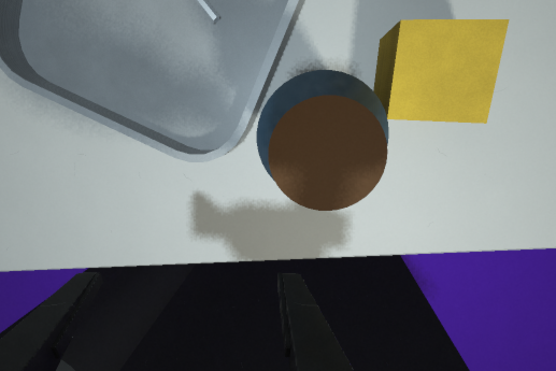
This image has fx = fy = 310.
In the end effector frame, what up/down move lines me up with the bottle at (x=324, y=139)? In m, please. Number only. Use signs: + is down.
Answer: -0.063
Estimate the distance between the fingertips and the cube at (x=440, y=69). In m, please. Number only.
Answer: 0.154
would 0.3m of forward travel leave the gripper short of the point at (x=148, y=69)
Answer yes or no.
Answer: No.
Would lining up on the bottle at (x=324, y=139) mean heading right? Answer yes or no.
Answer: Yes.
